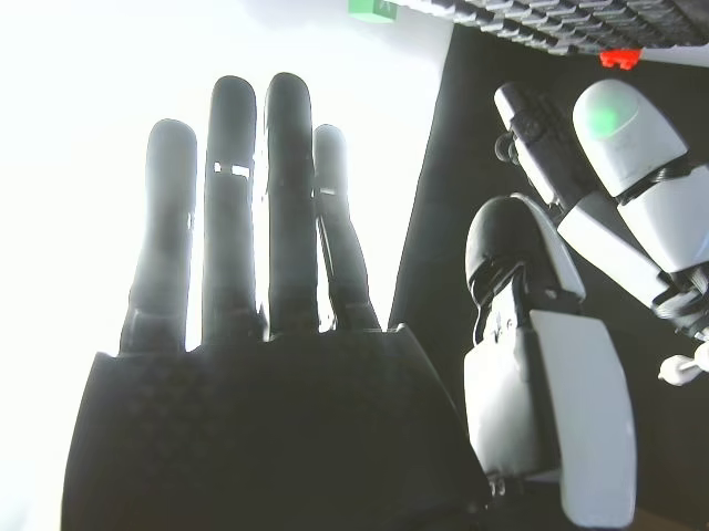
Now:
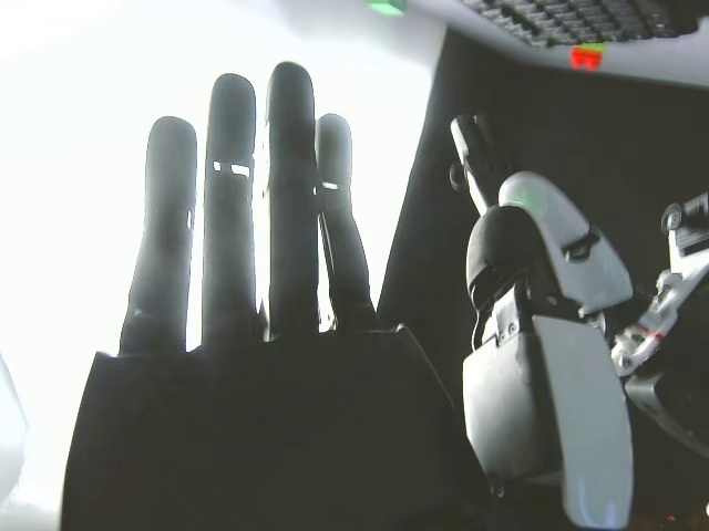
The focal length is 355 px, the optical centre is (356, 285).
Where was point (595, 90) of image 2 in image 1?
[634, 81]
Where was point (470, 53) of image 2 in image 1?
[484, 47]
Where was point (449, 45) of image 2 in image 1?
[458, 41]
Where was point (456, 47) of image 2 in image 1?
[467, 41]
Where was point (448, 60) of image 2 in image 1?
[457, 57]
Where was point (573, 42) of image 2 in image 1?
[601, 49]
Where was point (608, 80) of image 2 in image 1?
[650, 68]
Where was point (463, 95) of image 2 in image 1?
[477, 96]
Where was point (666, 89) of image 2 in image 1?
out of view
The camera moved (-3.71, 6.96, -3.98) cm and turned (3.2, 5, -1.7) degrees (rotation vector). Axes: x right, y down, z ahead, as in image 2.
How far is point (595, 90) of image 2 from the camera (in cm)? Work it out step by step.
Match in image 1: (634, 81)
Lens distortion: too large to triangulate
Depth by eye: about 51.9 cm
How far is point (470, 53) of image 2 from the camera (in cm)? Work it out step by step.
Match in image 1: (484, 47)
Lens distortion: too large to triangulate
Depth by eye: about 53.1 cm
